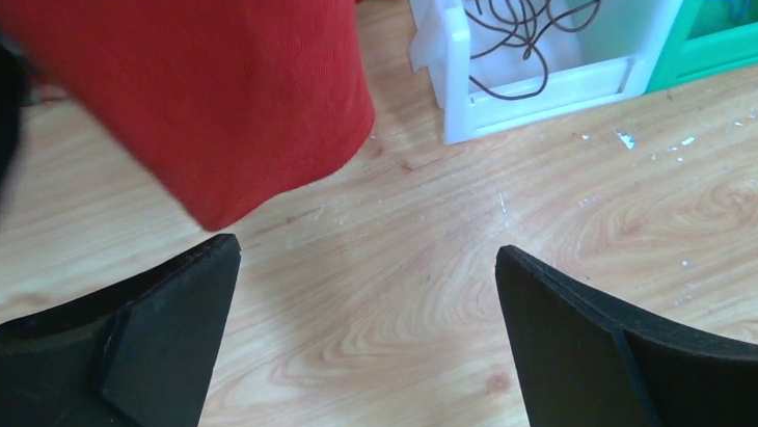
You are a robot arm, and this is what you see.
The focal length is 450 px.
fingertip-to-white bin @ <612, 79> distance: 7 in
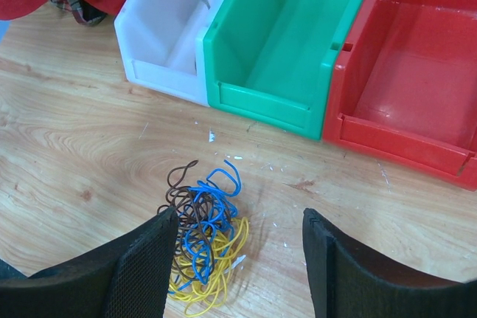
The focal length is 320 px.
fingertip-to-white bin @ <161, 26> distance: 12 in
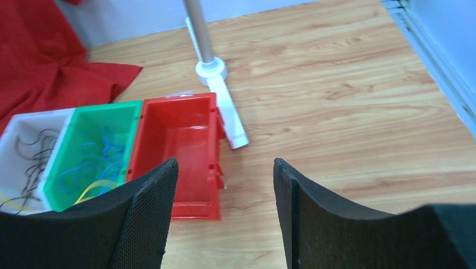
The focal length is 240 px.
fingertip-to-white bin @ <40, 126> distance: 17 in
